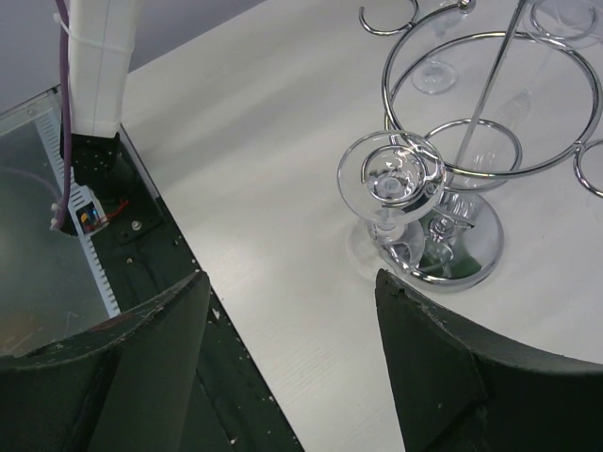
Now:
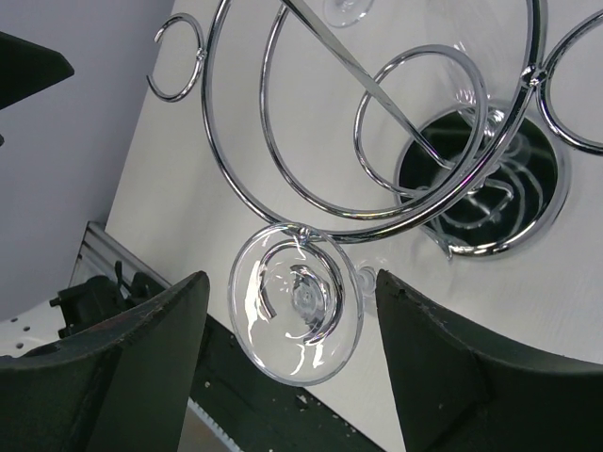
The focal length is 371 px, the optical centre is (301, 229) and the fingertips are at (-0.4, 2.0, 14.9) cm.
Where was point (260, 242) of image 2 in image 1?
[375, 139]
